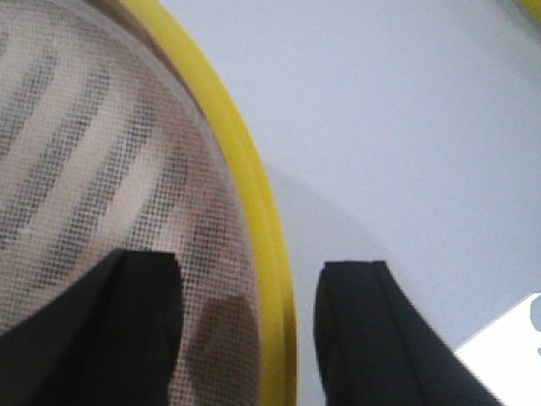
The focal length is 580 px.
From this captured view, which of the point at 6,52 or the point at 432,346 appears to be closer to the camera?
the point at 432,346

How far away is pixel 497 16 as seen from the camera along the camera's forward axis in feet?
0.853

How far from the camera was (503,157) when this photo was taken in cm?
25.1

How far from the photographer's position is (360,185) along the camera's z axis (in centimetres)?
24.8

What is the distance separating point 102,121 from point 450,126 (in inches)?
6.21

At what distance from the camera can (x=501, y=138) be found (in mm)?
252

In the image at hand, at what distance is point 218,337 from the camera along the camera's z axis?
0.463 feet

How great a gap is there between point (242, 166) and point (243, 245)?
24 millimetres

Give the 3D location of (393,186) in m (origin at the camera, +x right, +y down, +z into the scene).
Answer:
(0.052, -0.007, 0.248)

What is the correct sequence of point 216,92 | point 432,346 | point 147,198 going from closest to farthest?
point 432,346, point 216,92, point 147,198

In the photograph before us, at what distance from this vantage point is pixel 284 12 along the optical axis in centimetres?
25.9

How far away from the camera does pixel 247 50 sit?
0.256m

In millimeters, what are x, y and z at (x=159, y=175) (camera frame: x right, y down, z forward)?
(-29, -7, 150)

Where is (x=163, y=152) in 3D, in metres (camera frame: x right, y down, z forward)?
(-0.028, -0.013, 0.150)

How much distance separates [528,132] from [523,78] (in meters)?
0.024

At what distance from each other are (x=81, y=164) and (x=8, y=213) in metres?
0.022

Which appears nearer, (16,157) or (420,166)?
(16,157)

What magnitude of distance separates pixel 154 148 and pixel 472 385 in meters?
0.099

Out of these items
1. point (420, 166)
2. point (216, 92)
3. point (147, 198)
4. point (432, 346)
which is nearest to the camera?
point (432, 346)

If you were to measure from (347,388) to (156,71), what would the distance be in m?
0.098

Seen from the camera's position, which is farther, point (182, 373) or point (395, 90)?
point (395, 90)

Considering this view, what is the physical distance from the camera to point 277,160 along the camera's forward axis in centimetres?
24.8

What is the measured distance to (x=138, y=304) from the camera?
97 millimetres
